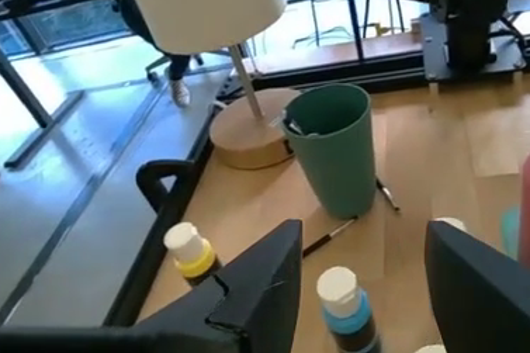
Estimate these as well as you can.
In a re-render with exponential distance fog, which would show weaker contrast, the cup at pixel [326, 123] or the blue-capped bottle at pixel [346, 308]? the cup
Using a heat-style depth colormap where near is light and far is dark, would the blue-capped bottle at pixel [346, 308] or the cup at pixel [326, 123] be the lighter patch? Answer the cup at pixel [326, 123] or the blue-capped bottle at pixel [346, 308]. the blue-capped bottle
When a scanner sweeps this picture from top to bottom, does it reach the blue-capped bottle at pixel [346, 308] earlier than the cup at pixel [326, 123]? no
